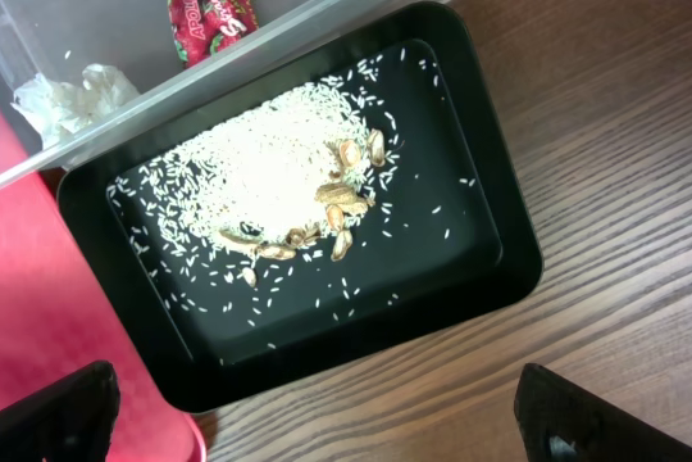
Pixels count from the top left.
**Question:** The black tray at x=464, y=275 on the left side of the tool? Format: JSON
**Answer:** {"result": false}

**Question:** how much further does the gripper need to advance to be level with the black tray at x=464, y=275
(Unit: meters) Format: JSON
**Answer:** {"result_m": 0.184}

